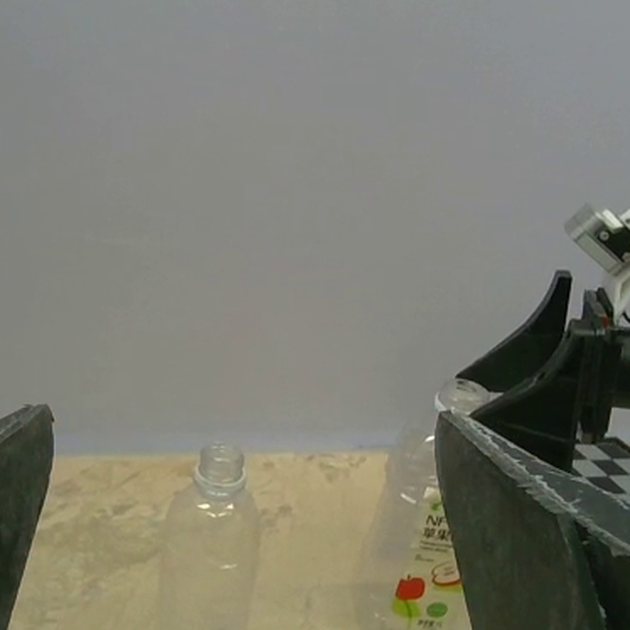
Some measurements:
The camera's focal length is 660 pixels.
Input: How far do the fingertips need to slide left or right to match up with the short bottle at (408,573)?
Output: 0.109 m right
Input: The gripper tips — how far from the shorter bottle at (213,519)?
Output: 0.274 m
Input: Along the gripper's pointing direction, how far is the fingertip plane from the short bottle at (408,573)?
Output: 0.108 m
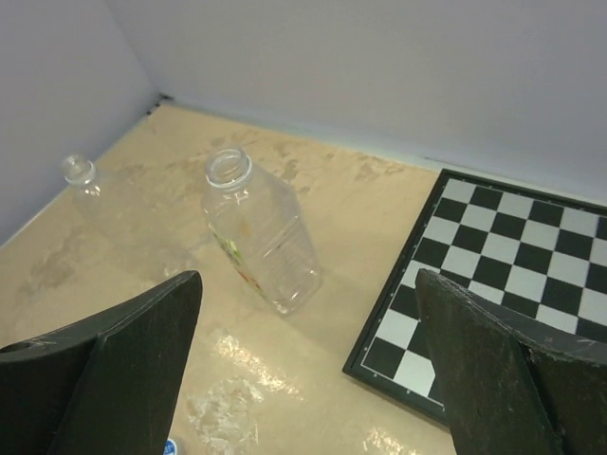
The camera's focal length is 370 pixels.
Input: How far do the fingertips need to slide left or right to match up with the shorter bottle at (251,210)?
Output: 0.051 m left
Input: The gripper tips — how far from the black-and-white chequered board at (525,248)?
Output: 0.379 m
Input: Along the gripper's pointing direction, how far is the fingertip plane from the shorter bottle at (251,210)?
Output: 0.142 m
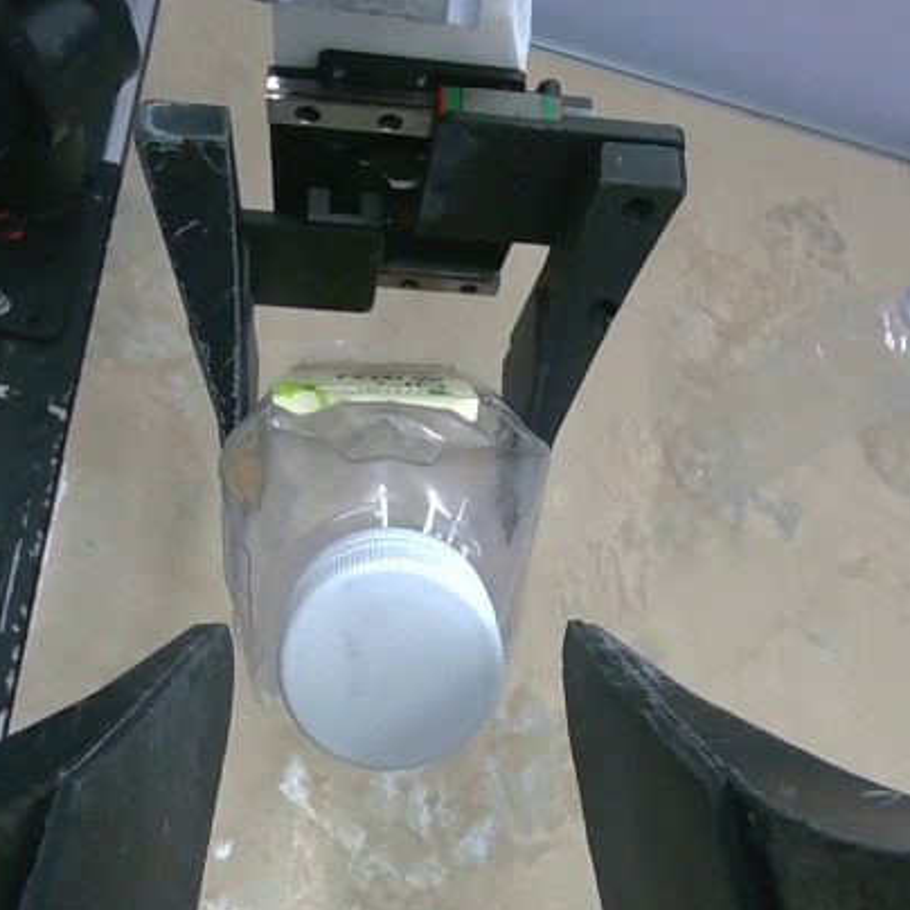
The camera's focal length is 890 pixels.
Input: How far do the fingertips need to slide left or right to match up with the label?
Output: 0.021 m left
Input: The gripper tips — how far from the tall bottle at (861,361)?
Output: 0.387 m
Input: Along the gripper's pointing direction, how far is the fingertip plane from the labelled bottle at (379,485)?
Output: 0.044 m
